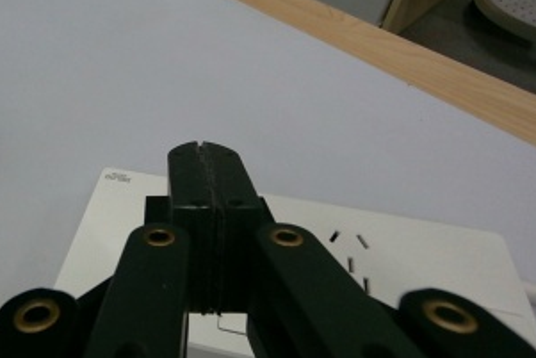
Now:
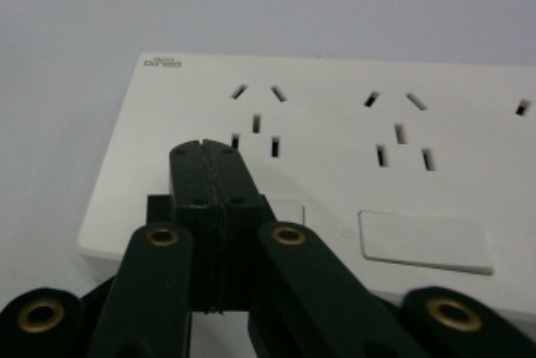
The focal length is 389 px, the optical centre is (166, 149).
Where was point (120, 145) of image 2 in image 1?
[84, 236]
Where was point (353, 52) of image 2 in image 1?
[255, 171]
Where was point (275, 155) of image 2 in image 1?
hidden
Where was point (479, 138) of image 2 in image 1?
hidden
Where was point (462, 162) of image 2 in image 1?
hidden
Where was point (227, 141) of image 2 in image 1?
hidden
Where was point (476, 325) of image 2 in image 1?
on the gripper
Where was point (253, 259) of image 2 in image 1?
on the gripper
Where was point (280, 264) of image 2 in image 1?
on the gripper
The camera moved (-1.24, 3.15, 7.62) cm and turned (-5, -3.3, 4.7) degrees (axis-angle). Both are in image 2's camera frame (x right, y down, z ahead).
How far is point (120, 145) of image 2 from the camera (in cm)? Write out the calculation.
Match in image 1: (84, 236)
Lens distortion: small
With the camera's turn undone = (84, 236) rotated by (5, 3.3, -4.7) degrees = (114, 206)
Parallax in y = 206 - 145 = 61 px
Pixels from centre = 206 - 149 = 57 px
Depth = (focal length · move down - pixels from centre · move ahead) / parallax = (389 · 3.15 - 57 · 7.62) / 61 = (1225.35 - 434.34) / 61 = 791.01 / 61 = 13.0 cm
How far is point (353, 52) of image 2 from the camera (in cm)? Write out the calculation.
Match in image 1: (255, 171)
Lens distortion: small
With the camera's turn undone = (255, 171) rotated by (5, 3.3, -4.7) degrees = (279, 129)
Parallax in y = 129 - 52 = 77 px
Pixels from centre = 129 - 149 = -20 px
Depth = (focal length · move down - pixels from centre · move ahead) / parallax = (389 · 3.15 - (-20) · 7.62) / 77 = (1225.35 - (-152.4)) / 77 = 1377.75 / 77 = 17.9 cm
